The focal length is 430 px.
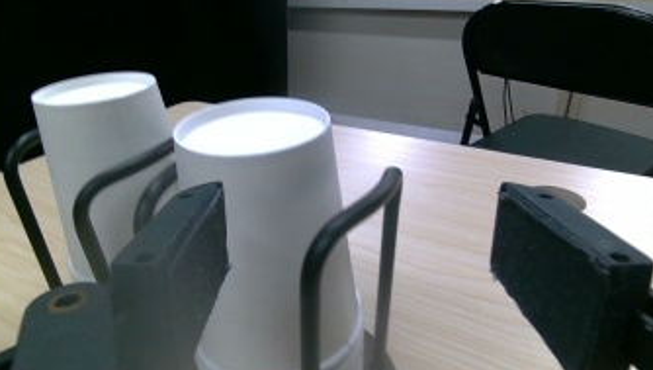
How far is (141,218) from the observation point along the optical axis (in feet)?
0.495

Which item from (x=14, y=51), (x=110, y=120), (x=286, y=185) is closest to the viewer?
(x=286, y=185)

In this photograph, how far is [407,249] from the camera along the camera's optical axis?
32.6 centimetres

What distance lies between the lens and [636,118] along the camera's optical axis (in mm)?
1285

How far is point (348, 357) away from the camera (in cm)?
17.3

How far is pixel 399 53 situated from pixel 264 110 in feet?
4.857

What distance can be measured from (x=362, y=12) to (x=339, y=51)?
177 mm

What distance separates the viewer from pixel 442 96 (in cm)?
153.7

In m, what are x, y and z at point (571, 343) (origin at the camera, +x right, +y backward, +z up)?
(0.043, -0.074, -0.028)

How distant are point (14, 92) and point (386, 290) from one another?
3.484 feet

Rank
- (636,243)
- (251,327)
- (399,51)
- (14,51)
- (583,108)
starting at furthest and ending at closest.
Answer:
(399,51)
(583,108)
(14,51)
(636,243)
(251,327)

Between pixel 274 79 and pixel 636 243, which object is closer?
pixel 636 243

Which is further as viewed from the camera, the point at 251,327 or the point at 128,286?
the point at 251,327

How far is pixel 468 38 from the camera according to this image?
3.063 feet

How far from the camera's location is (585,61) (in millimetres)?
783

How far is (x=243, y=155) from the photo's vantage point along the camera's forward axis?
0.407 feet

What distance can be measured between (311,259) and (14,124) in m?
1.091

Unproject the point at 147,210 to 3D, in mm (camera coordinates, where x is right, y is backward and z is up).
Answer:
(-64, -152, -9)

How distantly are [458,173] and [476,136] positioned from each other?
3.386 ft

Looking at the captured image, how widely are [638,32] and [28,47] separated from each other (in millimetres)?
1197

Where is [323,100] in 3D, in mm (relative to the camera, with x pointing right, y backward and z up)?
(-12, -1796, 355)

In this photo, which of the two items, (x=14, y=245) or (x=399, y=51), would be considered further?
(x=399, y=51)

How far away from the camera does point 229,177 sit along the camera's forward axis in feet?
0.417
